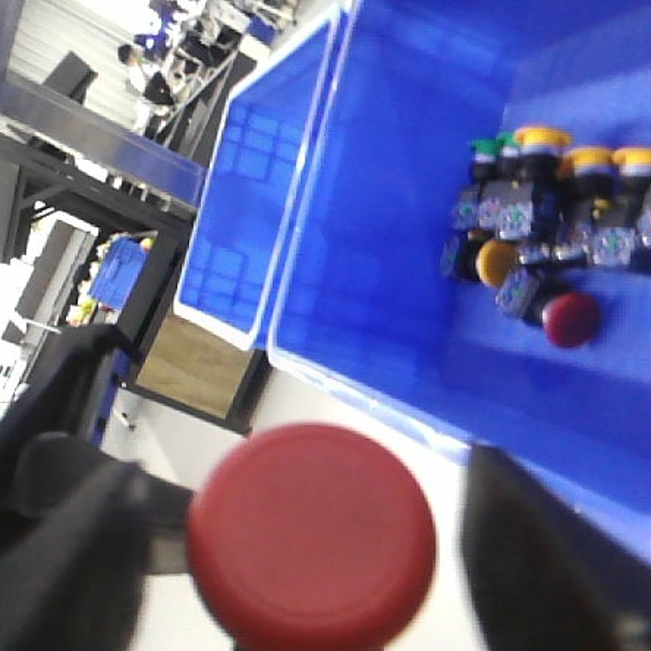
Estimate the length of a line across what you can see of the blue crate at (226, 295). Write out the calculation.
Actual size ≈ 31.7 cm
Edge pixels: (217, 334), (289, 47)
Size in pixels = √((289 - 217)² + (334 - 47)²) = 296 px
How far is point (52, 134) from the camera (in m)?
1.016
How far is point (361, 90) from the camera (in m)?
0.600
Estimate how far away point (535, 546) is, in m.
0.086
